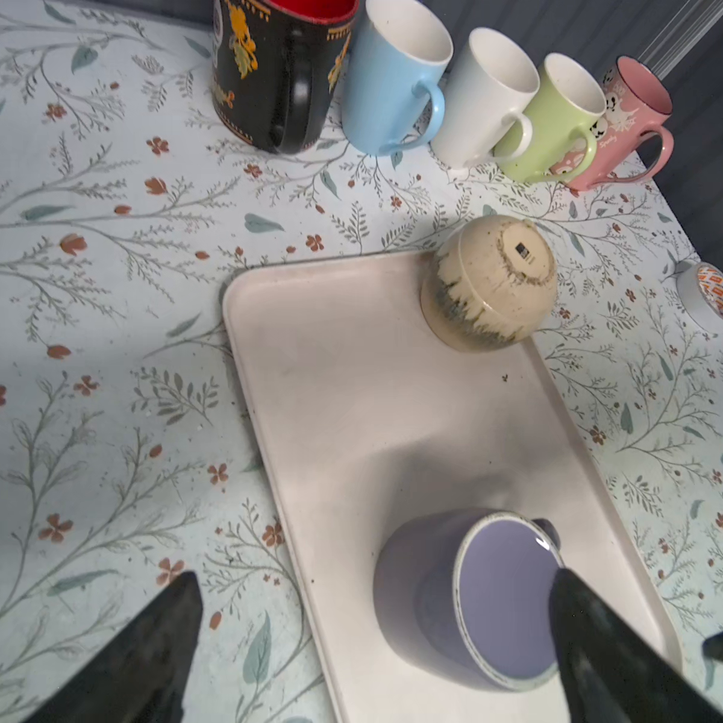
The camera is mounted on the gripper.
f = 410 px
If the image were rotated by two quarter turns, would the beige speckled mug @ (487, 281) sit on the left or right?
left
If the gripper must avoid moving toward the purple mug @ (472, 600), should it shift left or right in the camera image?
left
Suppose a camera move to centre the beige speckled mug @ (487, 281) is too small. Which side of centre will the beige speckled mug @ (487, 281) still be on, left or right?
right
Comparing closeness to the camera, which of these claims is a mistake: the purple mug @ (472, 600) is nearer or the beige speckled mug @ (487, 281) is nearer?
the beige speckled mug is nearer
